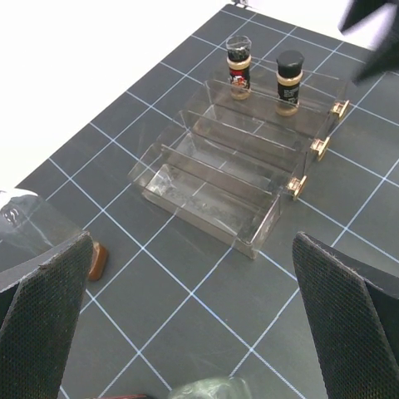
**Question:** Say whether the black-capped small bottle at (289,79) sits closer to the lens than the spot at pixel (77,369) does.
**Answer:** No

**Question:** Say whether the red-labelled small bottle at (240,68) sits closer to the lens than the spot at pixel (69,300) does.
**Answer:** No

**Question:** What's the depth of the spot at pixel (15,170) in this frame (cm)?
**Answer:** About 62 cm

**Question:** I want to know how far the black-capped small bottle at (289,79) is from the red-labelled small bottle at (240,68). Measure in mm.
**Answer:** About 91 mm

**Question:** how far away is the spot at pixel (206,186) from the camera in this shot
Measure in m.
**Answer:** About 0.54 m

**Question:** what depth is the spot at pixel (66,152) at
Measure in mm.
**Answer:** About 646 mm

